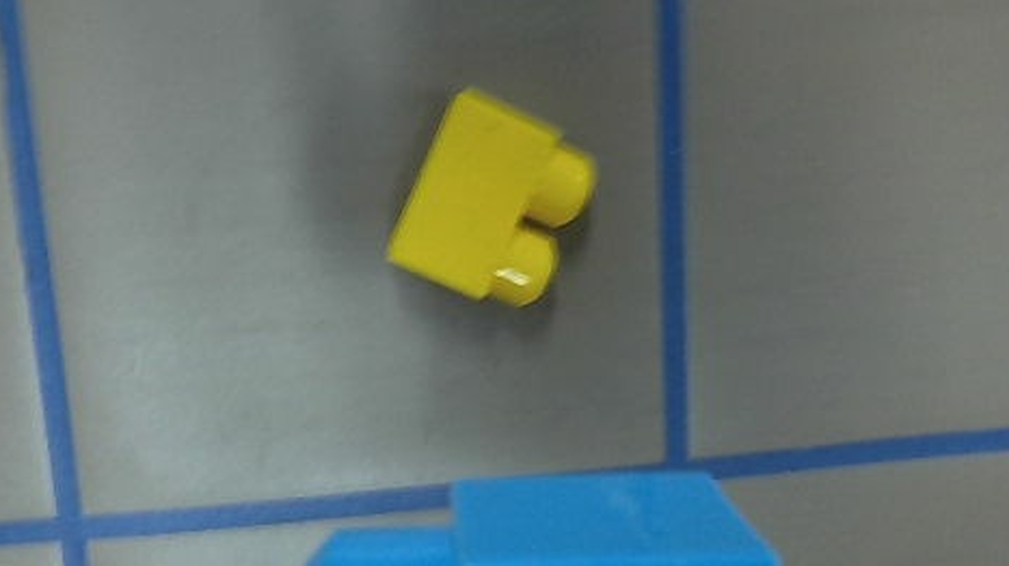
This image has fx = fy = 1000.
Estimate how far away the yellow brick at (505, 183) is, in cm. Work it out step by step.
Physical size ≈ 6.5 cm
Edge pixels: (457, 291), (535, 118)
Size in the image = sqrt((535 - 457)^2 + (291 - 118)^2) = 190 px
Distance from the camera = focal length * physical size / size in the image = 1000 * 6.5 / 190 = 34.2 cm
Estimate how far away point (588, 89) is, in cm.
37.2
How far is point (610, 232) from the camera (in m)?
0.383
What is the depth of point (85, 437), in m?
0.382
